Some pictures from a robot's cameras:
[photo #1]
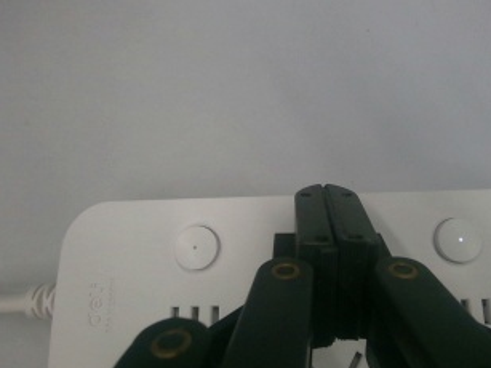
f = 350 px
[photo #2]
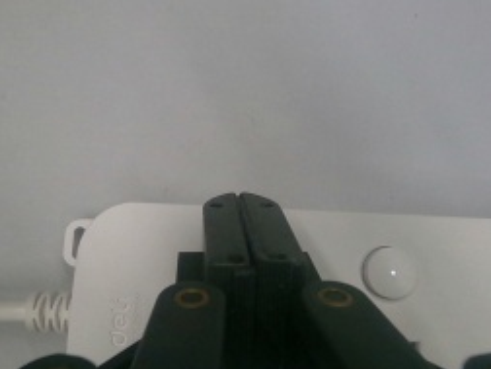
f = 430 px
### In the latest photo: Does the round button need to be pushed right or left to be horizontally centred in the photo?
Left.

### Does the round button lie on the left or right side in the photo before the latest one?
Right.

